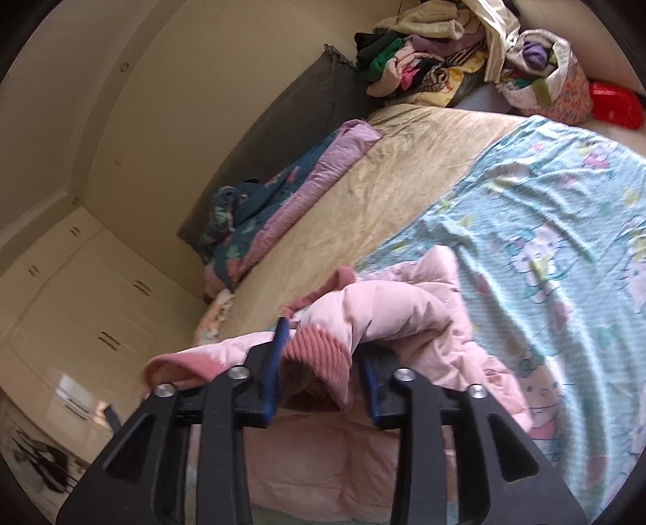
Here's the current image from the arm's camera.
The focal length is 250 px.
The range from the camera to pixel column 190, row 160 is 193 cm.
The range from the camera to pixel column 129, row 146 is 175 cm.
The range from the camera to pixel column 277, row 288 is 87 cm.
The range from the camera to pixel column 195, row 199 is 214 cm.
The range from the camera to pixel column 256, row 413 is 6 cm.
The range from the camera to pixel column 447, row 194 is 45 cm.
